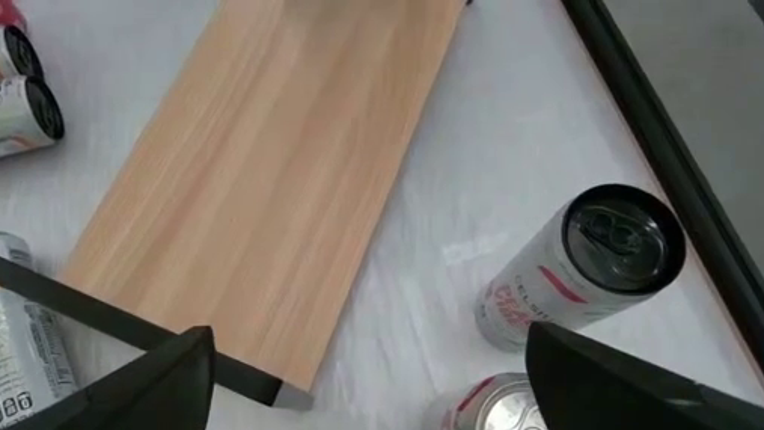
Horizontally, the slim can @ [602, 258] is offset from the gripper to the right.
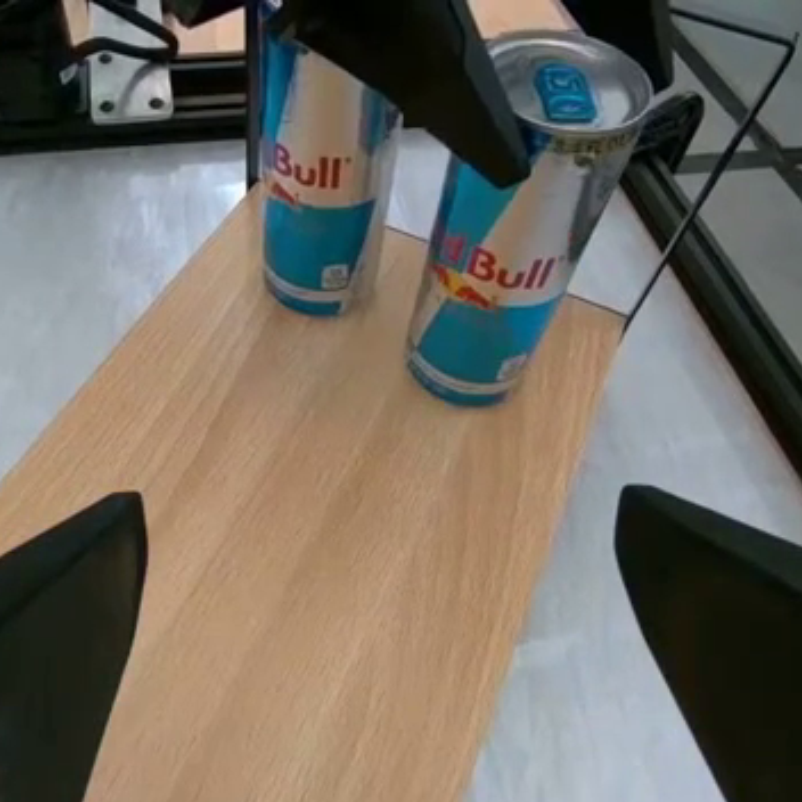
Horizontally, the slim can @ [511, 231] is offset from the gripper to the right.
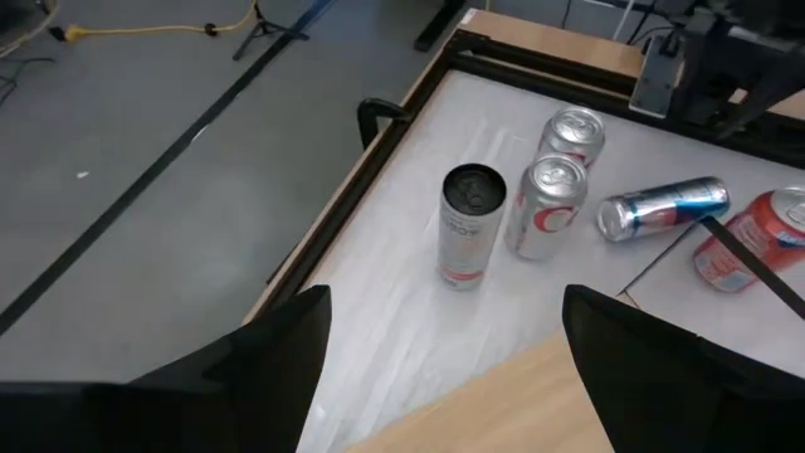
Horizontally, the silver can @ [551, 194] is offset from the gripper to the right.
